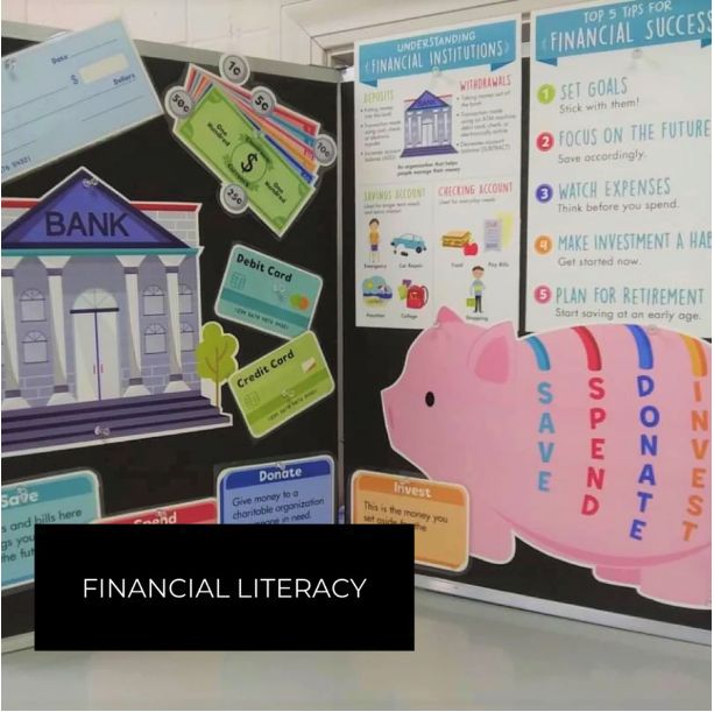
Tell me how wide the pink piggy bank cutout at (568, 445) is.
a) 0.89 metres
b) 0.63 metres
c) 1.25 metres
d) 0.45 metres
d)
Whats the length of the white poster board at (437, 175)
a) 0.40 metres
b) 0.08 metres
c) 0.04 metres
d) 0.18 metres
a)
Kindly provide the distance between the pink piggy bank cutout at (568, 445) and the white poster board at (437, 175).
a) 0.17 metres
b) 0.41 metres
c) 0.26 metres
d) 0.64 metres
b)
